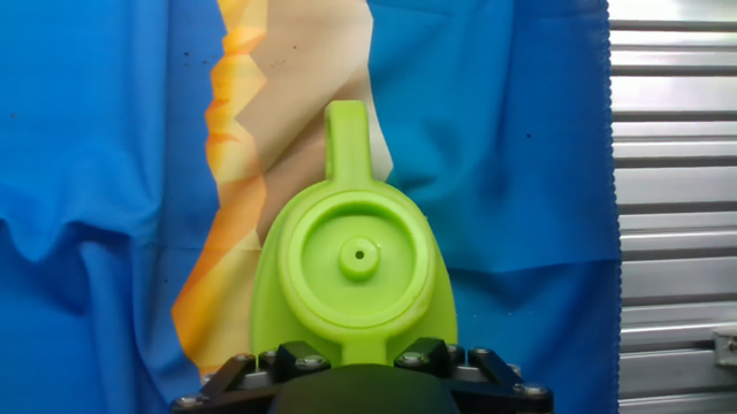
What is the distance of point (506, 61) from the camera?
1.346 ft

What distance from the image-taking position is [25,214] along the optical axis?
14.39 inches

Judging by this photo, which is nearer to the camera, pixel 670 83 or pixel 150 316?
pixel 150 316

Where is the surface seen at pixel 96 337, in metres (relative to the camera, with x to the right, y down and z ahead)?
(-0.197, 0.096, 0.373)

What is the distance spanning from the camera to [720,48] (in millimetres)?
454

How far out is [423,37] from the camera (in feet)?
1.382

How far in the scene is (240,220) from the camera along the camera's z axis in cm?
40.3

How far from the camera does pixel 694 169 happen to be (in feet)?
1.476

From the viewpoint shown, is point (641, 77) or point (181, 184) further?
point (641, 77)

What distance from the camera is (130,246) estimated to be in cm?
35.8

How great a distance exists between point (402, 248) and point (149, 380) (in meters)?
0.244

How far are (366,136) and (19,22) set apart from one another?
0.987 ft

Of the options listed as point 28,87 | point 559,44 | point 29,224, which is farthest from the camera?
point 559,44

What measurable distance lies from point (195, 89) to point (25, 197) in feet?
0.468

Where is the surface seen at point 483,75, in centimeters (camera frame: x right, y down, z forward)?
(8.7, -10.0, 40.9)

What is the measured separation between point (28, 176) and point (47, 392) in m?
0.161

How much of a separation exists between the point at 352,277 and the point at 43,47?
315mm

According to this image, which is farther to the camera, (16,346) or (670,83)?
(670,83)

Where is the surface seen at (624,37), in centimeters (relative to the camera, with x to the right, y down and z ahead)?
(21.5, -14.0, 44.4)

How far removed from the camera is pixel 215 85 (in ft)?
1.329

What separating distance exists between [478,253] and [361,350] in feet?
0.638

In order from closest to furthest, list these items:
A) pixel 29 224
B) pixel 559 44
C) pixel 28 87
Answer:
pixel 29 224 < pixel 28 87 < pixel 559 44

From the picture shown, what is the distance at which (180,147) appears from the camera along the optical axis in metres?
0.399
